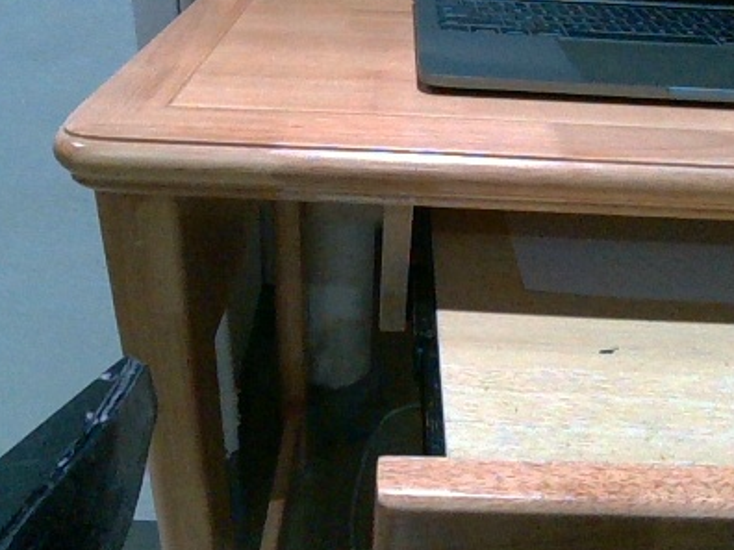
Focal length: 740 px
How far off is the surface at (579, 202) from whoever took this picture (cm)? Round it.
~32 cm
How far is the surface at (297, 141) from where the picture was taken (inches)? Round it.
~13 in
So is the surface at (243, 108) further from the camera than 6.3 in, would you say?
yes
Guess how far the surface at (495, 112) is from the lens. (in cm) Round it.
~36 cm
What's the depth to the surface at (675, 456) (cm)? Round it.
~28 cm
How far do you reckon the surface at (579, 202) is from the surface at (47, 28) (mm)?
~453 mm
